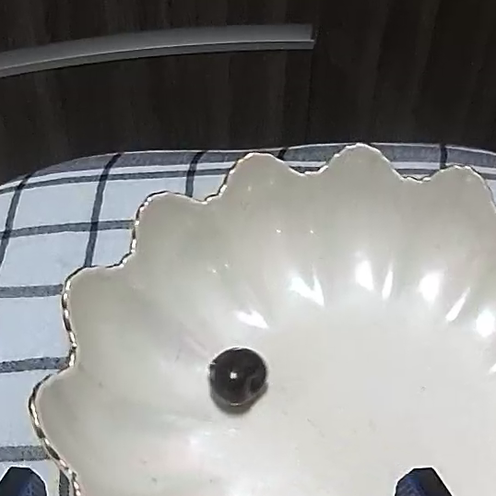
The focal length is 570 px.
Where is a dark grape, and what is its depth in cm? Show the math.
Pixel: (239, 376)
Opposite edges: (214, 401), (259, 356)
Apparent size = √((259 − 214)² + (401 − 356)²) = 64 px
Actual size ≈ 3.0 cm
Depth = focal length × actual size ÷ apparent size = 570 × 3.0 ÷ 64 = 26.7 cm
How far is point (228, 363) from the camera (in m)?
0.26
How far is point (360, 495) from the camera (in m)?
0.24
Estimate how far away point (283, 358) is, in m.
0.29
